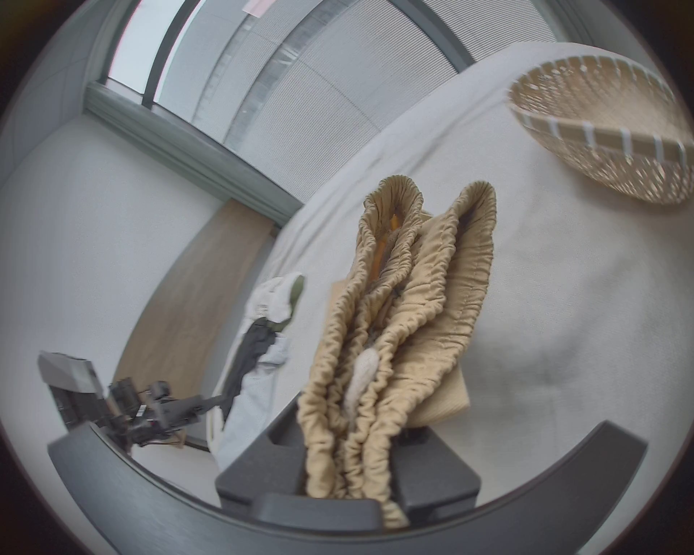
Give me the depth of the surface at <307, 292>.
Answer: Around 0.455 meters.
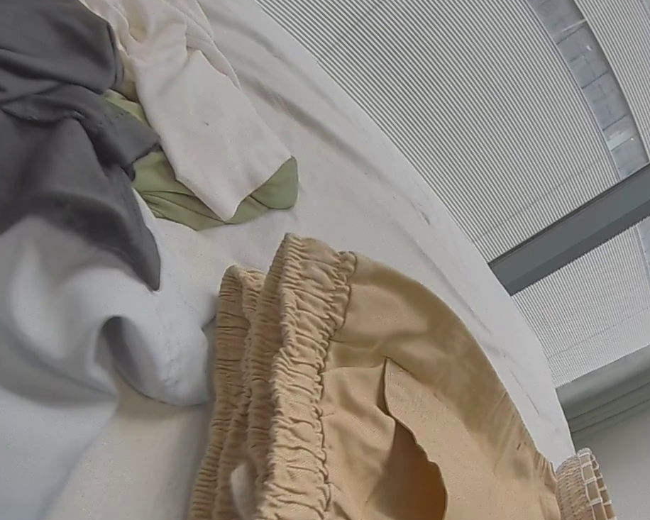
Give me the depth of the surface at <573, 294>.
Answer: Around 1.354 meters.
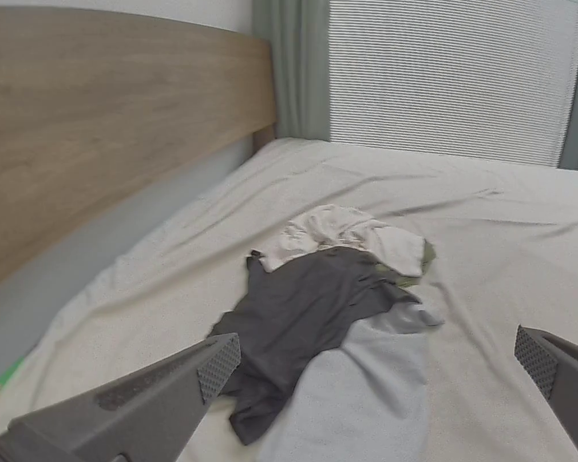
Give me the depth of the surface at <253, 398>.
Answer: Around 0.321 meters.
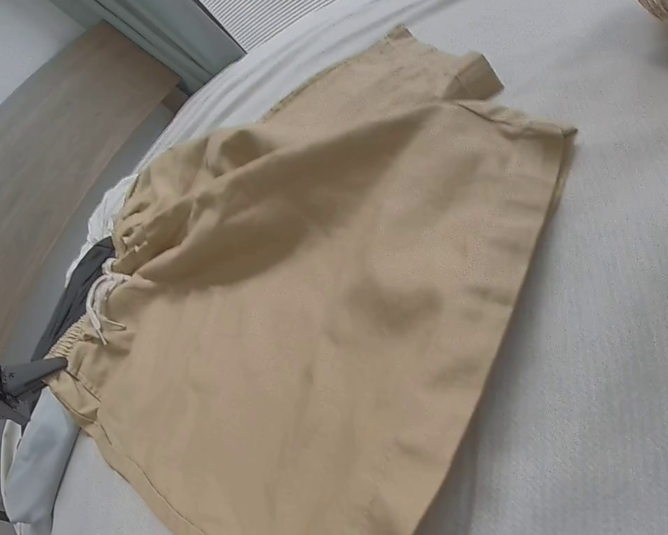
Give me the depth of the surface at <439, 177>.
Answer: Around 0.148 meters.
